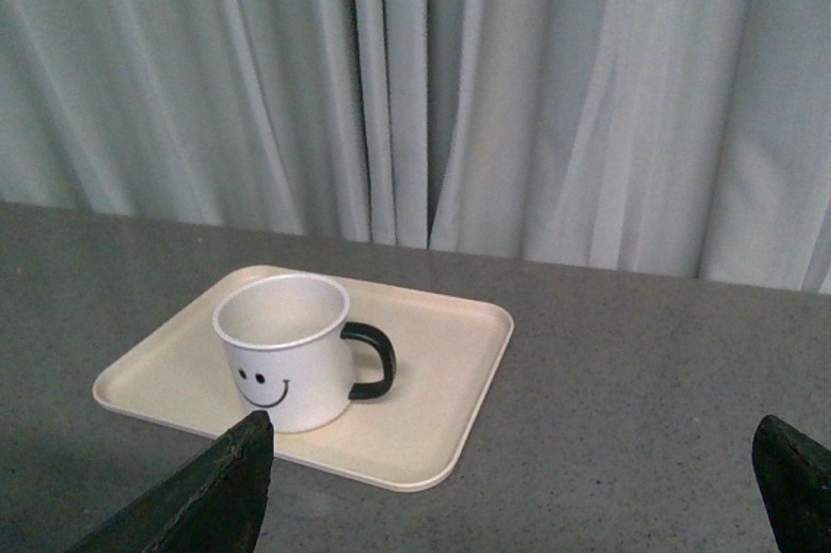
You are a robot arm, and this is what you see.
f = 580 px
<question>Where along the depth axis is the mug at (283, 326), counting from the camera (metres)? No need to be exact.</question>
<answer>0.45 metres.</answer>
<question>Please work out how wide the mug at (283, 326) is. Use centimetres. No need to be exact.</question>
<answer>10 centimetres.</answer>
